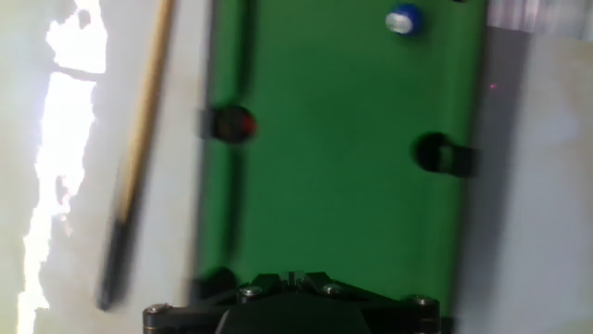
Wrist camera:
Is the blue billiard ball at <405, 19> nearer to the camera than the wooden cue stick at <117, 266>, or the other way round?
The blue billiard ball.

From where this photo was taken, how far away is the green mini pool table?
Approximately 36.1 cm.

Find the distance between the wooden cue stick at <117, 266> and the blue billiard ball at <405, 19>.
Approximately 36.4 cm.

